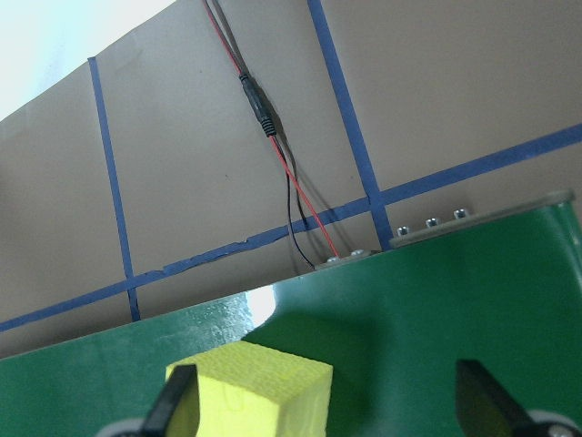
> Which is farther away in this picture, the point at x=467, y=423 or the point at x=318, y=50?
the point at x=318, y=50
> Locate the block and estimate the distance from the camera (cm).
x=250, y=394, 18 centimeters
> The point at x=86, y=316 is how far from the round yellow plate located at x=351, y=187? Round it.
I don't see a round yellow plate.
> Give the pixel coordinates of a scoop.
I can't see the scoop here.
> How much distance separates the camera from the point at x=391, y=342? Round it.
Approximately 21 centimeters.
